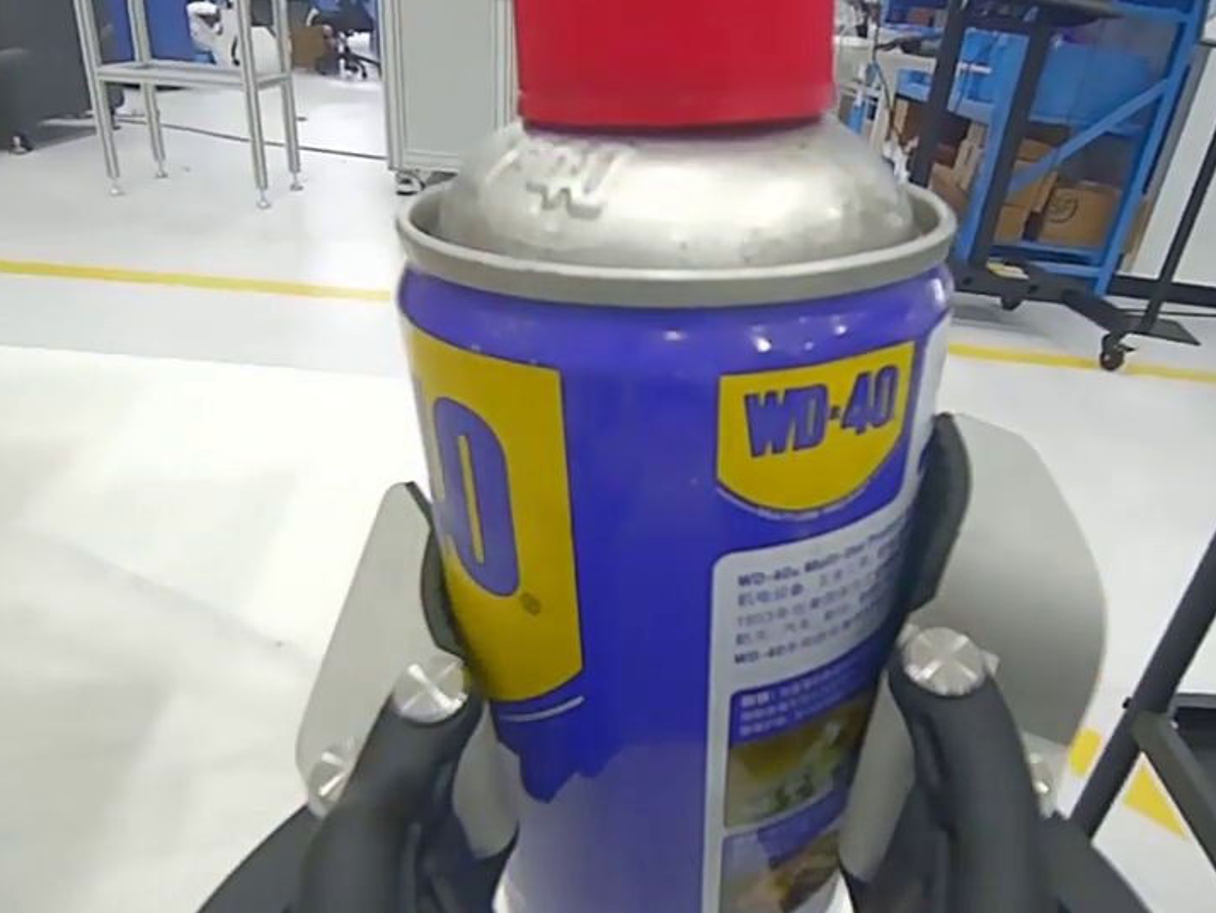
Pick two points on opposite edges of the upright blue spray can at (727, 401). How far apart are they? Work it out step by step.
Real span ≈ 5.5 cm
Endpoints: (415, 397), (936, 405)
Apparent span = √((936 - 415)² + (405 - 397)²) = 521 px
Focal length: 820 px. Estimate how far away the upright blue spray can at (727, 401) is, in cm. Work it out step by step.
Depth = focal length · real span / apparent span = 820 · 5.5 / 521 = 8.7 cm
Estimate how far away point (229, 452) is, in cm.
40.3
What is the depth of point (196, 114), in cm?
432.6
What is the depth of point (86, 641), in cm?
29.4
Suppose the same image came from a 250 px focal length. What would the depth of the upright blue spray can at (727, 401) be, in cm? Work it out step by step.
Depth = focal length · real span / apparent span = 250 · 5.5 / 521 = 2.6 cm
